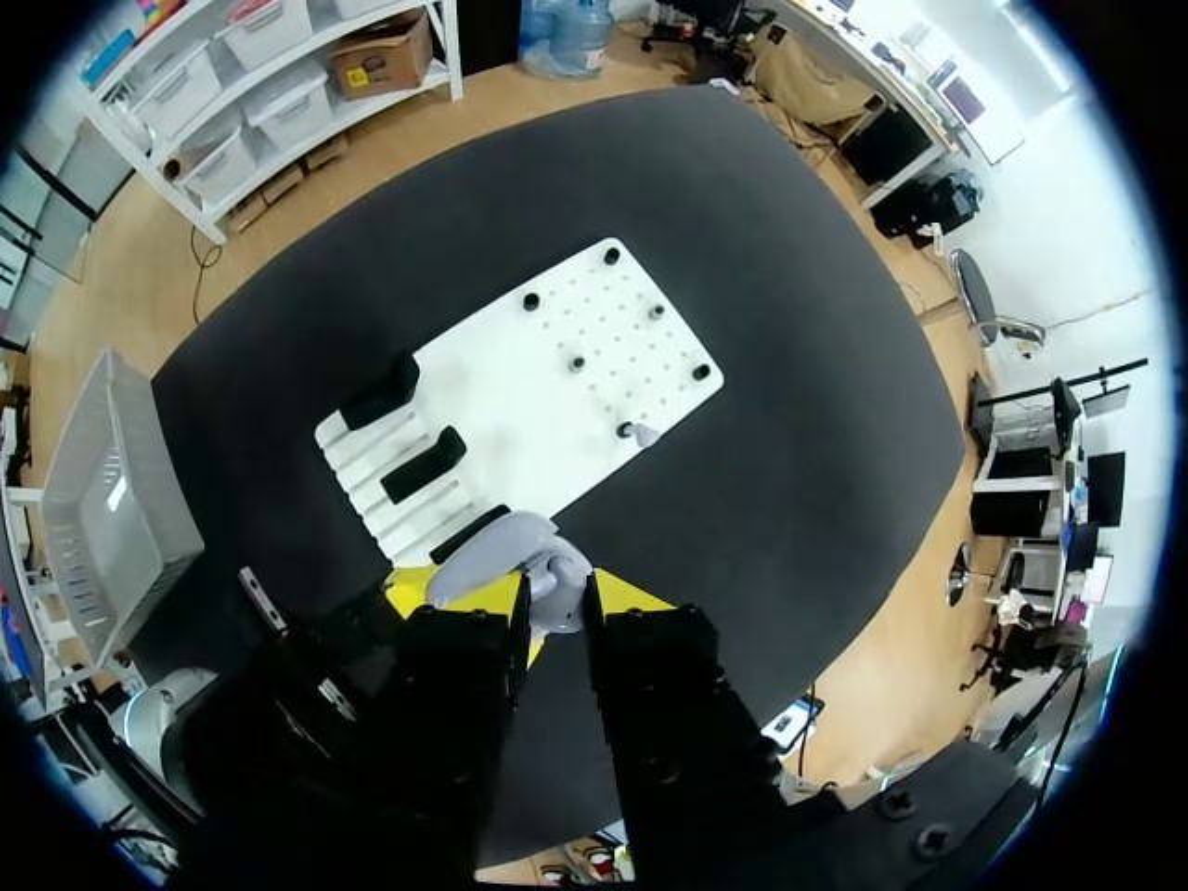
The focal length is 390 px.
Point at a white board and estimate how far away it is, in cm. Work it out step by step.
Pixel: (539, 418)
Opposite edges: (458, 325), (577, 498)
Size in pixels = √((577 − 458)² + (498 − 325)²) = 210 px
Actual size ≈ 15.8 cm
Distance = focal length × actual size / size in pixels = 390 × 15.8 / 210 = 29.3 cm
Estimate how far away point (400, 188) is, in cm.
29.8
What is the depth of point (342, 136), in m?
1.020
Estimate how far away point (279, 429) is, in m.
0.261
